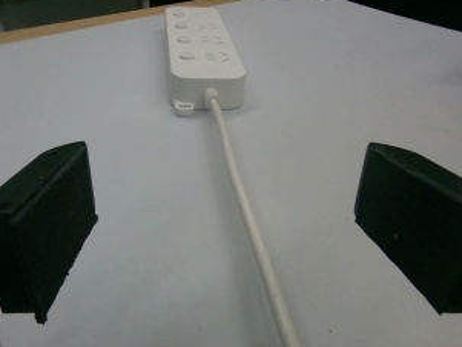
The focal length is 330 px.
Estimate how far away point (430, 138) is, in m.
0.287
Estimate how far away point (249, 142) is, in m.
0.274
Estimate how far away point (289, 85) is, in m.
0.351
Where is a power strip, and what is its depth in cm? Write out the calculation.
Pixel: (206, 66)
Edges: (169, 61), (238, 58)
Apparent span = √((238 − 169)² + (61 − 58)²) = 69 px
Physical span ≈ 6.7 cm
Depth = focal length × physical span ÷ apparent span = 330 × 6.7 ÷ 69 = 32.0 cm
